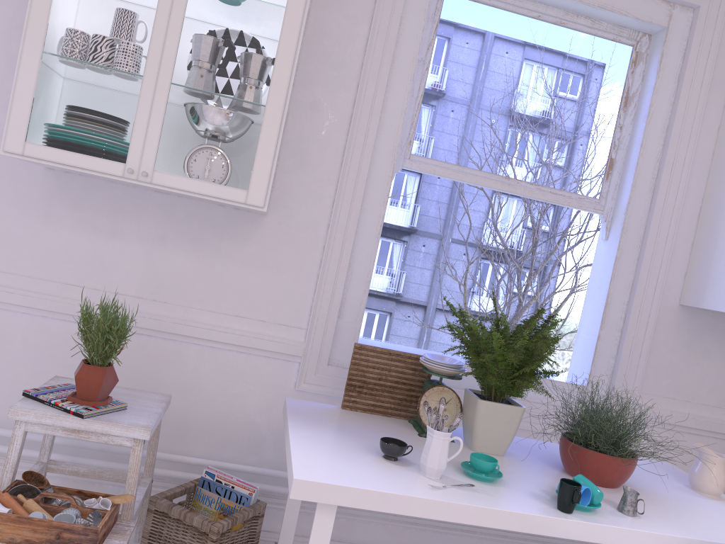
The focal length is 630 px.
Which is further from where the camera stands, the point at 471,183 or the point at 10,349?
the point at 471,183

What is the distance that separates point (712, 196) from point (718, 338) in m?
0.63

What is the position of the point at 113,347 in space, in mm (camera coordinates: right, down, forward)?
(-746, 226, 1882)

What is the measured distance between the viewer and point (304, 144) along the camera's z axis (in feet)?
7.99

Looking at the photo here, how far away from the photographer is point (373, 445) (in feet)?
6.09

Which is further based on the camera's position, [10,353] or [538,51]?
[538,51]

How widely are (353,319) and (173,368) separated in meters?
0.72

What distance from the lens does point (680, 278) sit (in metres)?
2.70

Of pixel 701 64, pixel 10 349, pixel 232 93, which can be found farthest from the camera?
pixel 701 64

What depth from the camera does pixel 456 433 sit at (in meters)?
2.20

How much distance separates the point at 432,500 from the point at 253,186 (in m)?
1.10

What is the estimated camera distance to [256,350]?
2.44 m

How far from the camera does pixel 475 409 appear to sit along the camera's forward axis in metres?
2.00

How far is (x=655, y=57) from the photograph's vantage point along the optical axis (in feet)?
8.88

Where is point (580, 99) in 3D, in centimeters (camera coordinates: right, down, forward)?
(95, -75, 274)

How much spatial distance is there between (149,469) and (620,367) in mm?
1936

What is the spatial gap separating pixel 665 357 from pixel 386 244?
3422mm

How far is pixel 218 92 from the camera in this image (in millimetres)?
1991

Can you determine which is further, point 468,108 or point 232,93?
point 468,108

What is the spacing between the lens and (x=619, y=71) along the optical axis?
276 centimetres

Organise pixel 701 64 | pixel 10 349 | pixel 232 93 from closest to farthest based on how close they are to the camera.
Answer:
pixel 232 93 < pixel 10 349 < pixel 701 64

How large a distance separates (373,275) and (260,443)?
3.51 metres

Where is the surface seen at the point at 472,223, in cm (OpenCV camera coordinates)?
(105, -46, 601)
